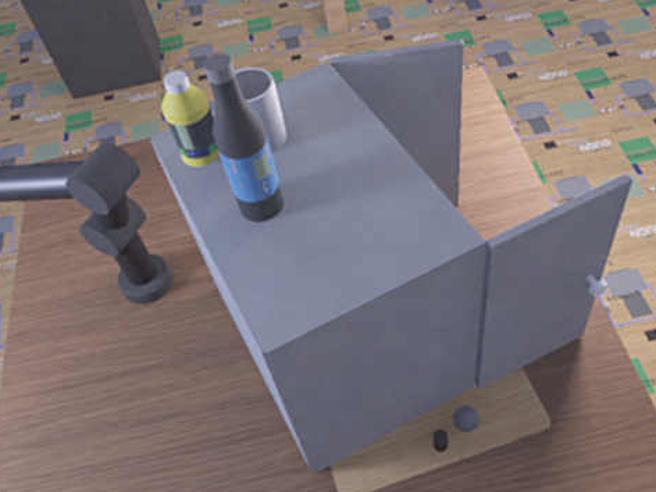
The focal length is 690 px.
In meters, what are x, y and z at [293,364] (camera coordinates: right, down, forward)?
(-0.041, 0.143, 0.830)

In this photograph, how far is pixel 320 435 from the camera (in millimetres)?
999

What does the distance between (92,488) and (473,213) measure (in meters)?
0.853

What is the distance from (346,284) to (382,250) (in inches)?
2.56

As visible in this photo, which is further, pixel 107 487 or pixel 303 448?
pixel 107 487

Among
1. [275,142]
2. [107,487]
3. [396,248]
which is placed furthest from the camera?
[107,487]

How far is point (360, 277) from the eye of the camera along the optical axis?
0.833m

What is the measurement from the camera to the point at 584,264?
0.981m

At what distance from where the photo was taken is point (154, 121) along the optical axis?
2.750 m

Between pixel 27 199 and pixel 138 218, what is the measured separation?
180mm

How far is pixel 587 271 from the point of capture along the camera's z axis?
100.1 cm

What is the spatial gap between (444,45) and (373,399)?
55.7 cm

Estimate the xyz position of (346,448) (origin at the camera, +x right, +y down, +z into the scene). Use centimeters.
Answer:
(2.9, 31.7, 107.5)

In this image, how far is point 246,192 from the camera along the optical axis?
2.837 ft

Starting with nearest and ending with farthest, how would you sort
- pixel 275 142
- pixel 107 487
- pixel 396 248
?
1. pixel 396 248
2. pixel 275 142
3. pixel 107 487

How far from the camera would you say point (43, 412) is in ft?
4.008

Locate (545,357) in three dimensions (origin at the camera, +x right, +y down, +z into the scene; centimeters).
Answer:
(36.8, 18.9, 115.8)

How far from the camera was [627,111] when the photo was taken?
2447 mm

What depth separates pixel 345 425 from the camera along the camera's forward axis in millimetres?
1016

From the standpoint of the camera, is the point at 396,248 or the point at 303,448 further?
the point at 303,448

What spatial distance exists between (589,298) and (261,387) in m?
0.563

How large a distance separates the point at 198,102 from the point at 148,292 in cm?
51.0
